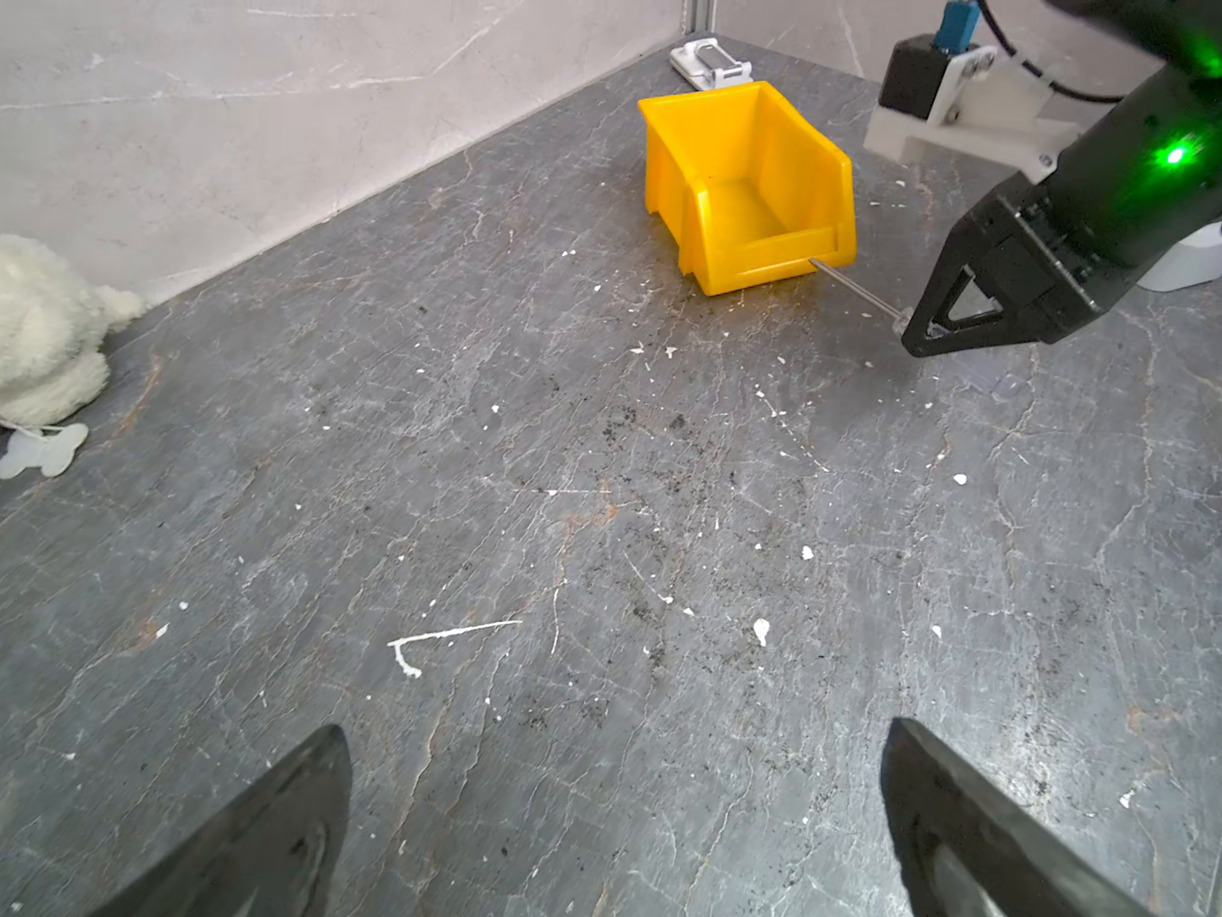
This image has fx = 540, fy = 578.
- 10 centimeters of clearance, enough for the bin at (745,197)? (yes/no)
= no
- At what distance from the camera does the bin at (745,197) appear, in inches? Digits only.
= 19.6
